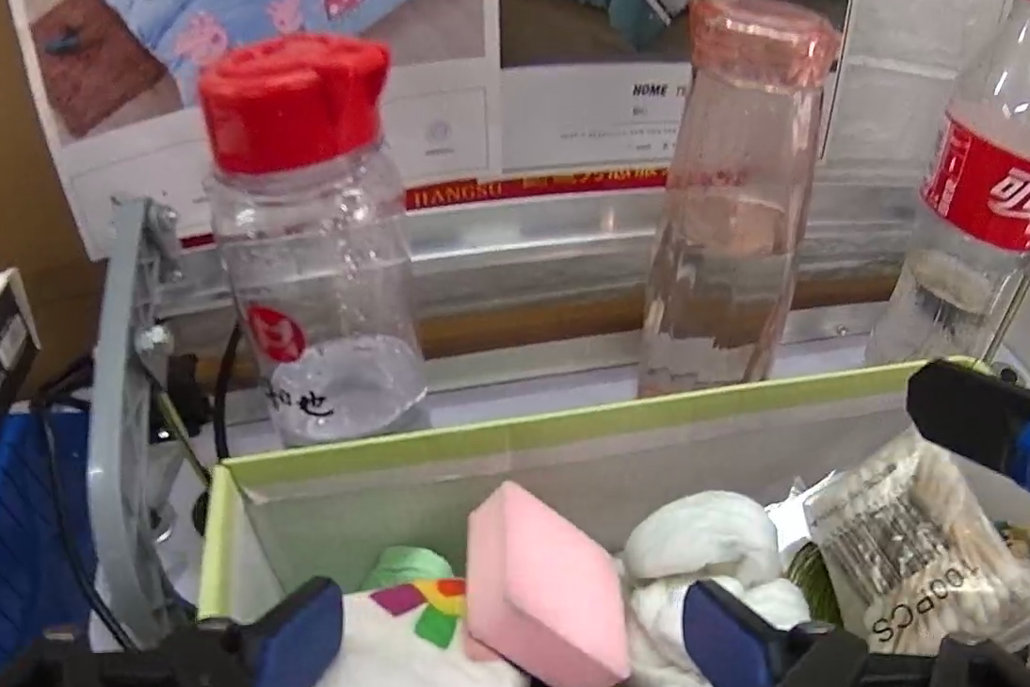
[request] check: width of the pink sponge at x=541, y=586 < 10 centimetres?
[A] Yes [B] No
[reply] A
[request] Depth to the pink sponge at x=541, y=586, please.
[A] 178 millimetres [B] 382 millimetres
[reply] A
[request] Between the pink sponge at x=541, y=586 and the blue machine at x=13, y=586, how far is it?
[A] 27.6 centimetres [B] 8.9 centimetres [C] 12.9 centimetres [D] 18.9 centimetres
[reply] D
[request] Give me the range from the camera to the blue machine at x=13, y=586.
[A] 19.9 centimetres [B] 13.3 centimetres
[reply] A
